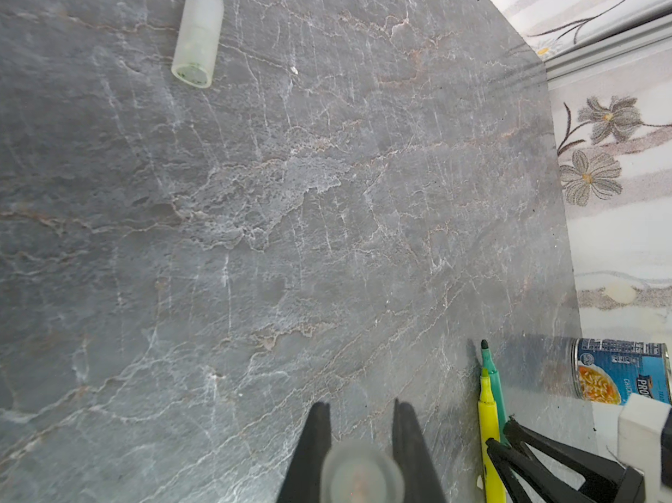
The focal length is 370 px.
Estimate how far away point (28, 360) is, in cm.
10.8
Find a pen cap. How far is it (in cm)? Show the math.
Position in the image: (361, 496)
Opposite edges: (320, 491), (404, 491)
Size in the image = 404 − 320 = 84 px
Real size ≈ 1.5 cm
Depth = focal length × real size / size in the image = 370 × 1.5 / 84 = 6.6 cm
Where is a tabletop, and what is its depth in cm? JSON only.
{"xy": [55, 228], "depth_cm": 11.6}
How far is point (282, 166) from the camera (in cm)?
18.7
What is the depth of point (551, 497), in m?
0.25
